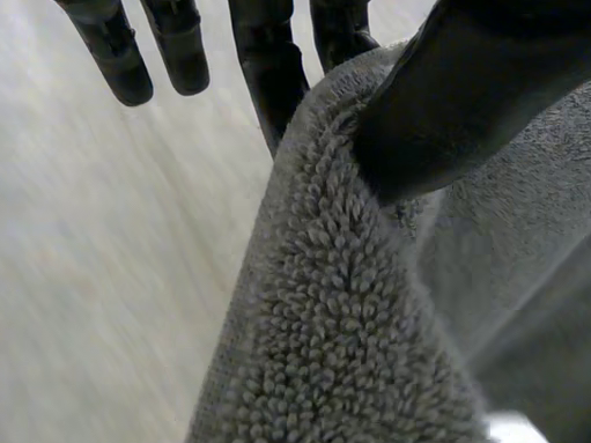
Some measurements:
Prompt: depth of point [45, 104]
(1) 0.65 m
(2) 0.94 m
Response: 1

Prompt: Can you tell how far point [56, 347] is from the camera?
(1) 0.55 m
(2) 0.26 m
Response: 1

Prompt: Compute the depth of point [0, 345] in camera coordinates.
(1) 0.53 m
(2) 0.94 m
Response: 1

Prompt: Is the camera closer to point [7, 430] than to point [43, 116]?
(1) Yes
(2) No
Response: 1

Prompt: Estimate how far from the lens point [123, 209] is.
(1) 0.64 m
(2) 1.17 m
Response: 1

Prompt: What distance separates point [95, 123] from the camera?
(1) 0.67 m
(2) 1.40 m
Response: 1

